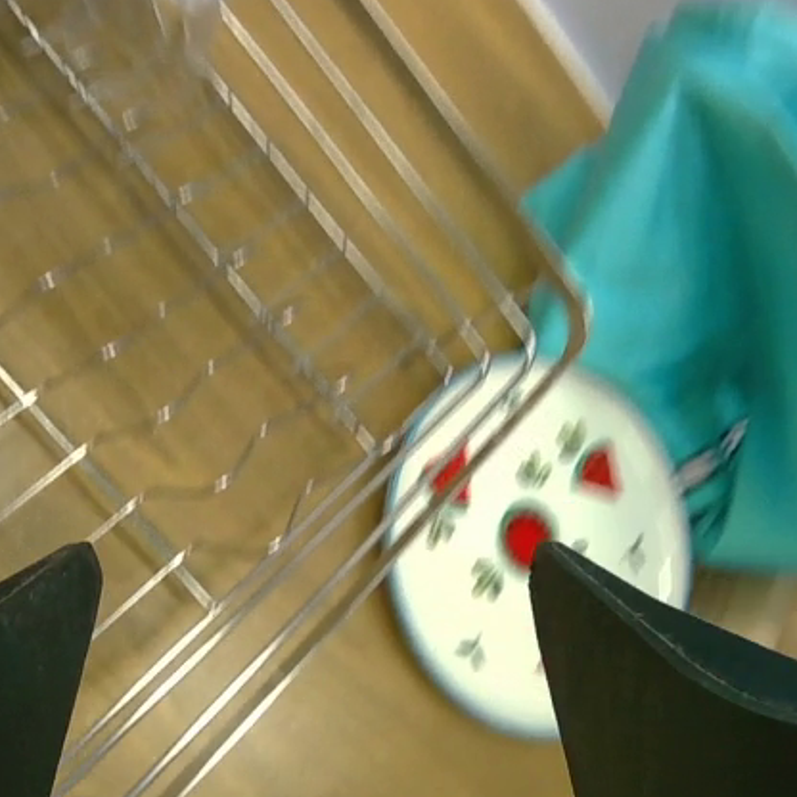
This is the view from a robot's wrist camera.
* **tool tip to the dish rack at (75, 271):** 25.3 cm.
